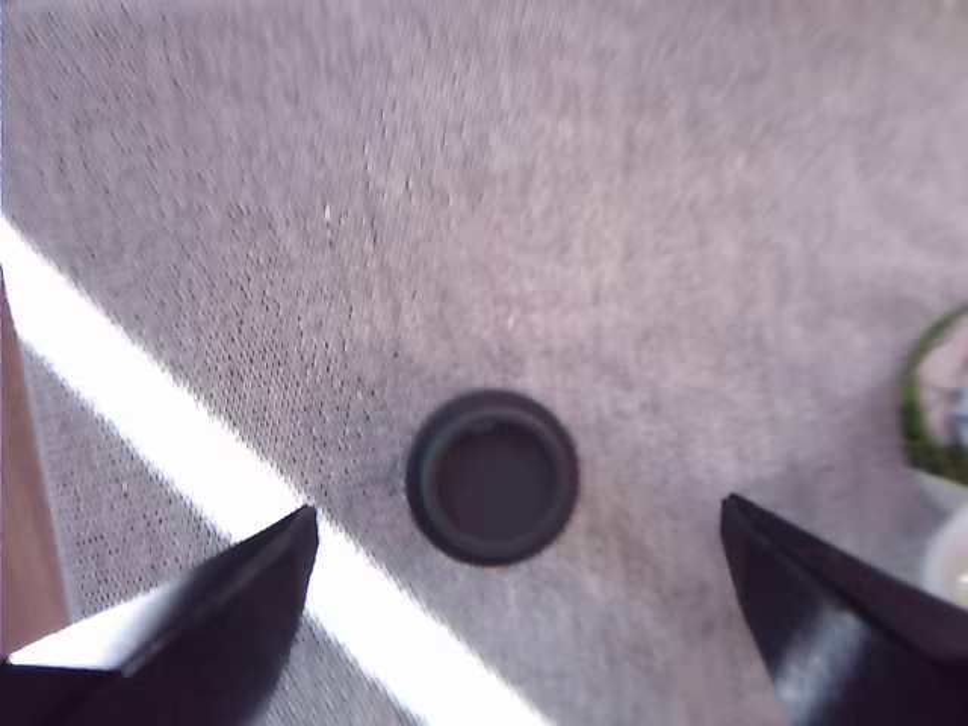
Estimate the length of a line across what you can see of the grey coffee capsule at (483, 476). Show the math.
True span ≈ 3.6 cm
Opposite edges: (407, 461), (578, 495)
Span in the image = √((578 - 407)² + (495 - 461)²) = 174 px
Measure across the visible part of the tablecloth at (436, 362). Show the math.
True span ≈ 22.5 cm
Opposite edges: (27, 362), (900, 362)
Span in the image = 900 - 27 = 873 px
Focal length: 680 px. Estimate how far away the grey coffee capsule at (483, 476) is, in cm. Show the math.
Depth = focal length · true span / span in the image = 680 · 3.6 / 174 = 14.1 cm
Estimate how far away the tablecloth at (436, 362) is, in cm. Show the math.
Depth = focal length · true span / span in the image = 680 · 22.5 / 873 = 17.5 cm
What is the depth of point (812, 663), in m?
0.100
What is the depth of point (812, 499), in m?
0.189
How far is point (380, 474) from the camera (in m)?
0.175
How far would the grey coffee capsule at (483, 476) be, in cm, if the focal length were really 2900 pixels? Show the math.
Depth = focal length · true span / span in the image = 2900 · 3.6 / 174 = 60.0 cm
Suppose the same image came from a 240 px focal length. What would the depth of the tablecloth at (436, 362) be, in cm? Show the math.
Depth = focal length · true span / span in the image = 240 · 22.5 / 873 = 6.2 cm
